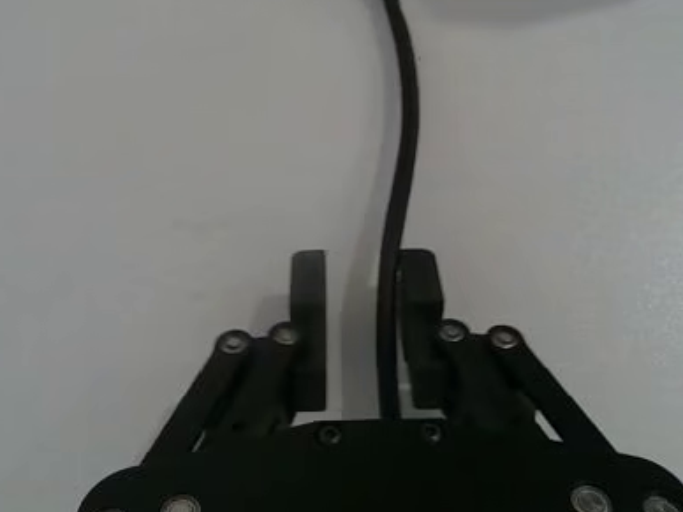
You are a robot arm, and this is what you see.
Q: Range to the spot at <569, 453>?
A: 11.7 cm
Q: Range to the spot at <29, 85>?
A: 21.9 cm
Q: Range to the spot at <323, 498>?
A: 11.0 cm
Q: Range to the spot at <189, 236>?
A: 20.1 cm
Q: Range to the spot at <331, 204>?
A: 19.9 cm
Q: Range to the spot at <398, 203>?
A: 19.0 cm
